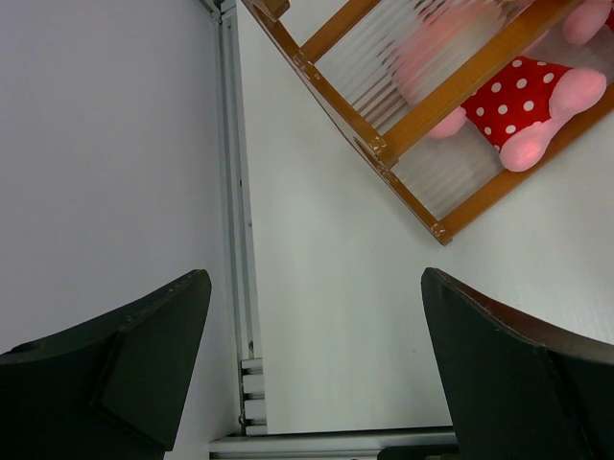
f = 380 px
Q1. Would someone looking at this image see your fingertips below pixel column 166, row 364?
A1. No.

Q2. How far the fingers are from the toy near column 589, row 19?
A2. 34.5cm.

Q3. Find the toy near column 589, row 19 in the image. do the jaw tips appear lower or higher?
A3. Lower.

